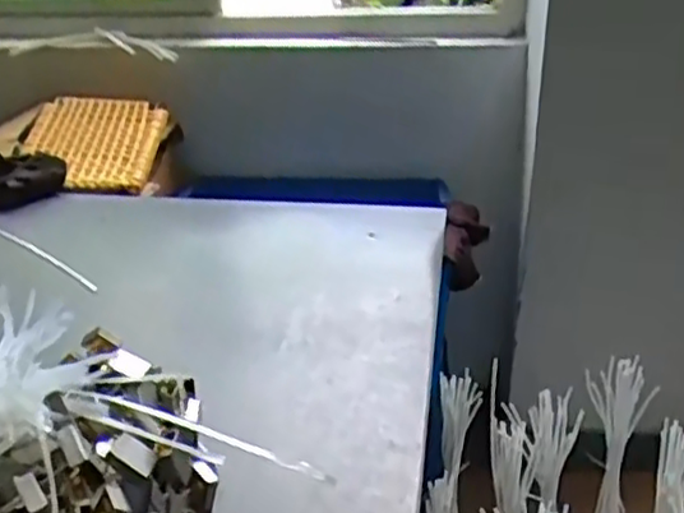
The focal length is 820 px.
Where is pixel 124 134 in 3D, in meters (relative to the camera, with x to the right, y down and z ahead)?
(-0.432, -0.242, 1.612)

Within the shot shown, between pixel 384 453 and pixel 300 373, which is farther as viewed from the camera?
pixel 300 373

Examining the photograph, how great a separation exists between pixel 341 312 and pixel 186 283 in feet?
0.661

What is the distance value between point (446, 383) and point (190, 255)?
45.9 centimetres

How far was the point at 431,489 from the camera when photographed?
1.089 meters

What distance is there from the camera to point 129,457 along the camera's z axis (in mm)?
564

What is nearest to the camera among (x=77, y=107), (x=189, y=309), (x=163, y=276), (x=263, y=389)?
(x=263, y=389)

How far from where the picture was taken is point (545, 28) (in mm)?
1193

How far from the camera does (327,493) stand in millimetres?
709

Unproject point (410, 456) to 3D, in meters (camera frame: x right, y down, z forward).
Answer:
(0.064, 0.186, 0.765)

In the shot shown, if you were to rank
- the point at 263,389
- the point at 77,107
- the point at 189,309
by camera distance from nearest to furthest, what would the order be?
the point at 263,389 → the point at 189,309 → the point at 77,107

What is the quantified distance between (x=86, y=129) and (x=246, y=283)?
2.518 feet

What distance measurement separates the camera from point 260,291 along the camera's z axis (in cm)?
102.2

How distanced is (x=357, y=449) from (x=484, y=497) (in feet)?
2.358

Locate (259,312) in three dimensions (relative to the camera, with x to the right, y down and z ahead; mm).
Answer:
(-99, 67, 983)

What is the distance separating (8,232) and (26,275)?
5.29 inches

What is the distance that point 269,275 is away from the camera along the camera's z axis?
105.9cm

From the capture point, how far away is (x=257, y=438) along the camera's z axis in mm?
775

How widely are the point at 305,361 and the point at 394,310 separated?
166 millimetres

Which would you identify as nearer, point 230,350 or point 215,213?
point 230,350

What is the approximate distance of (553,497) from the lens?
1.379 m

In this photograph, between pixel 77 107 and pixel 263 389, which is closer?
pixel 263 389

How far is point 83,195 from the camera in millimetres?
1488
